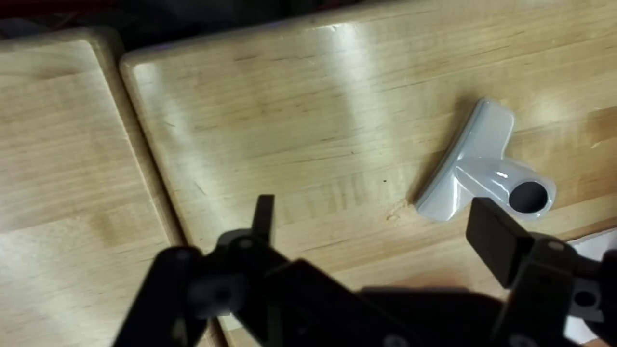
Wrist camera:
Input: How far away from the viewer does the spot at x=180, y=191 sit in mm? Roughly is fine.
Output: 221
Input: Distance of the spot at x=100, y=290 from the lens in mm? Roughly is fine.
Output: 236
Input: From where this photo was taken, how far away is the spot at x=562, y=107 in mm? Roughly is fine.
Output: 253
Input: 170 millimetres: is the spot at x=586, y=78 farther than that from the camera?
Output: yes
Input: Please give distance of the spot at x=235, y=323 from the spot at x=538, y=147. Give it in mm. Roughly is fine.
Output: 264
